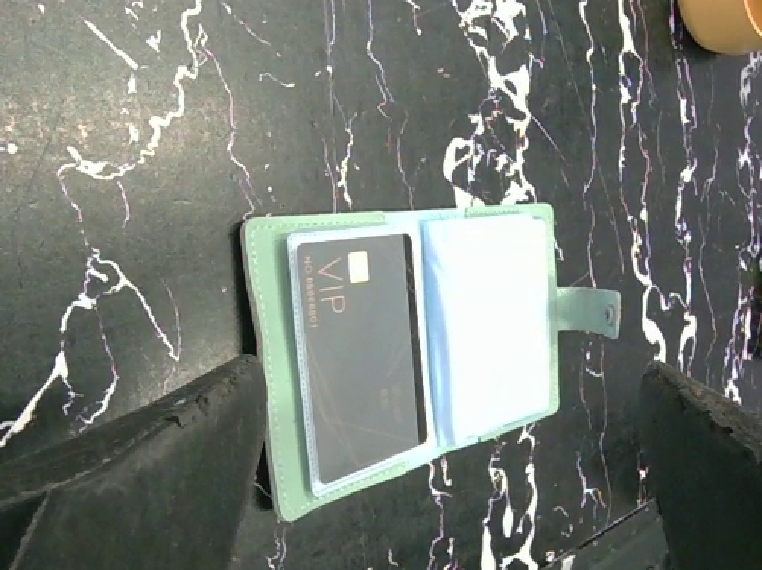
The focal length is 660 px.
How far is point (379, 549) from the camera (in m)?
0.27
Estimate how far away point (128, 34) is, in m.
0.19
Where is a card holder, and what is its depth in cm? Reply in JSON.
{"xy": [527, 310], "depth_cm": 30.7}
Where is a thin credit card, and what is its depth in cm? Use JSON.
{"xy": [356, 292], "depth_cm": 24.0}
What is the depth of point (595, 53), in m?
0.35
